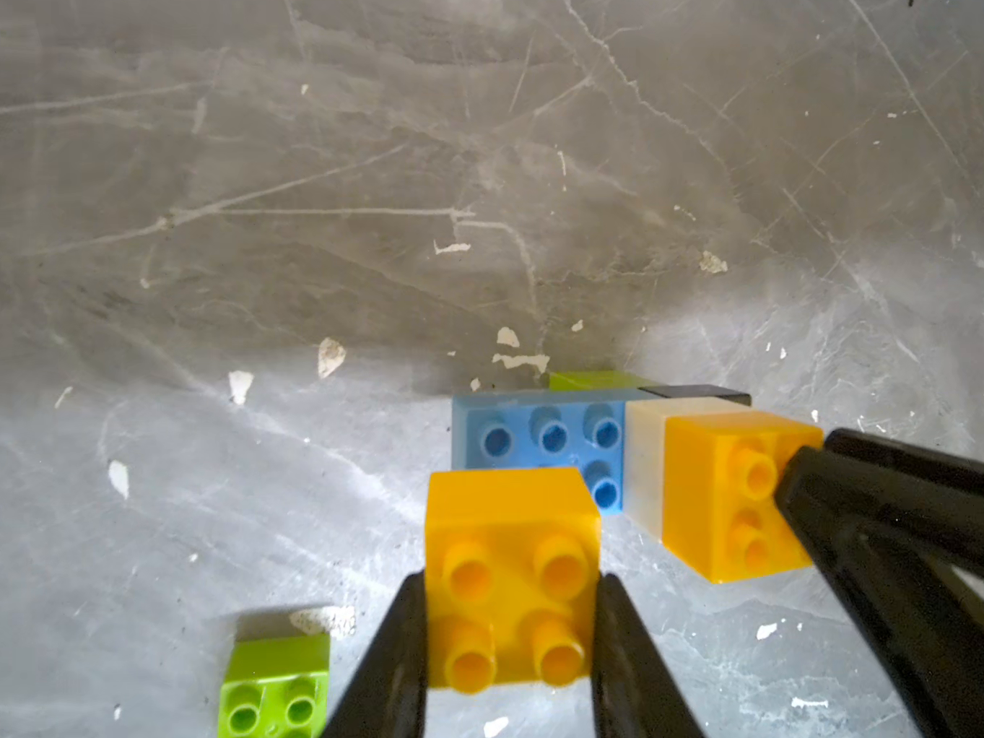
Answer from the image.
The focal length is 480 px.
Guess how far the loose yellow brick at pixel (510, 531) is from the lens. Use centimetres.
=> 8.4 cm
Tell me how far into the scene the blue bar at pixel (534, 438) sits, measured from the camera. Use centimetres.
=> 13.3 cm
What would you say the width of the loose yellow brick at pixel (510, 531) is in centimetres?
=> 3.0 cm
